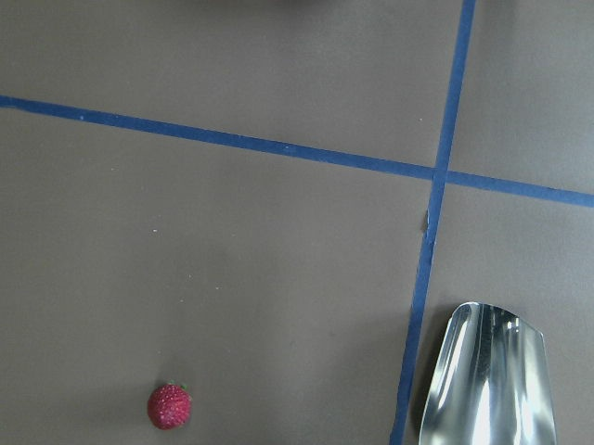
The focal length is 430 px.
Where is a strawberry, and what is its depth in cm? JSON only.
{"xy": [170, 402], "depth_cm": 31.3}
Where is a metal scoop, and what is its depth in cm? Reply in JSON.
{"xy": [489, 393], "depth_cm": 31.5}
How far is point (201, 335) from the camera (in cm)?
33.5
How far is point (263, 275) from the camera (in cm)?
33.6
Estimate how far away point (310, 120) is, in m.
0.339
